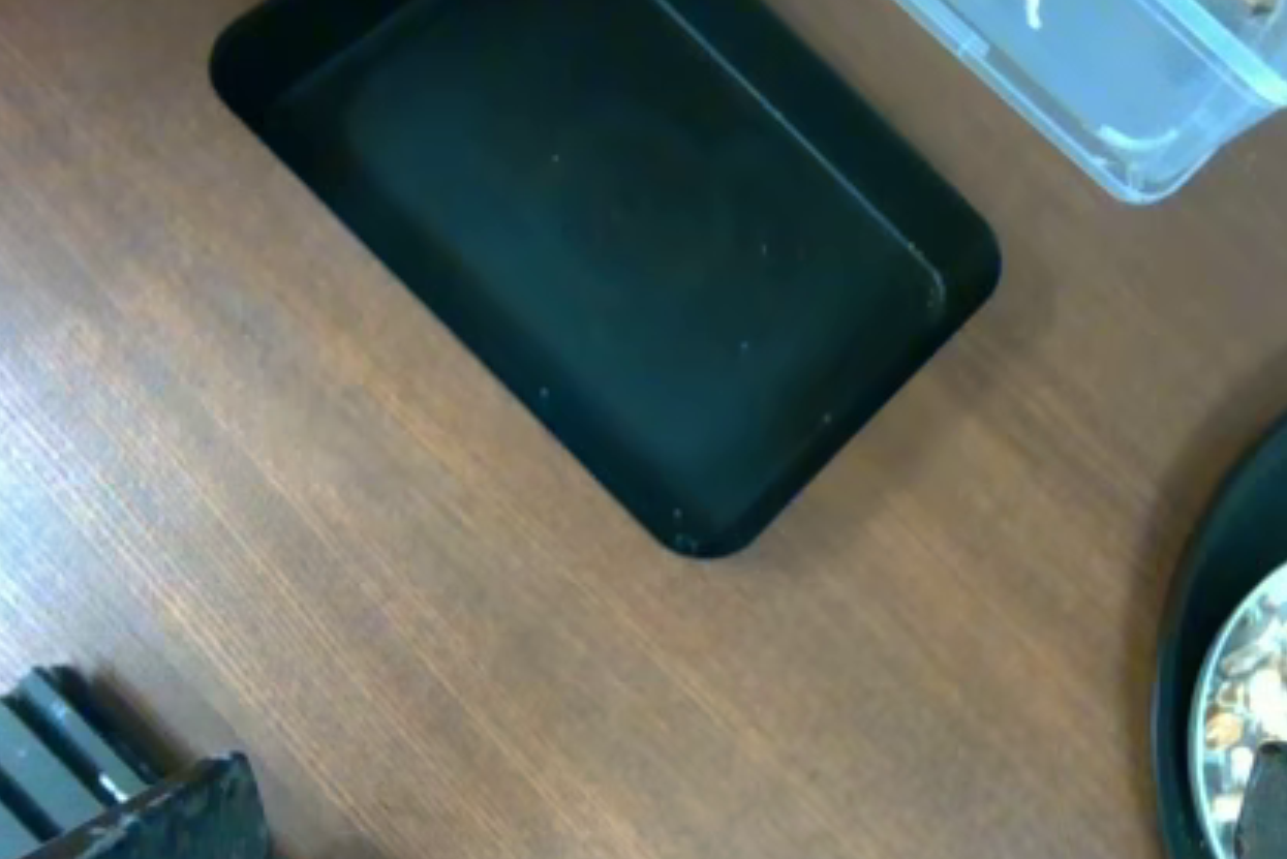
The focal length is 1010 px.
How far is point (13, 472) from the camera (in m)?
0.363
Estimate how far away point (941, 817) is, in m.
0.402
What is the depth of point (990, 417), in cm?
44.0
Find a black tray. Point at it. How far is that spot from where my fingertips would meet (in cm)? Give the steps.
Where the fingertips would meet: pixel (753, 802), depth ≈ 9.5 cm
Black tray: pixel (680, 240), depth ≈ 42.7 cm
Ahead = object depth − fingertip depth = 42.7 − 9.5 = 33.2 cm
Right of the fingertips ≈ -3.4 cm
Down from the fingertips ≈ -12.1 cm
Straight-line distance = √(ahead² + right² + down²) = √(33.2² + (-3.4)² + (-12.1)²) = 35.5 cm
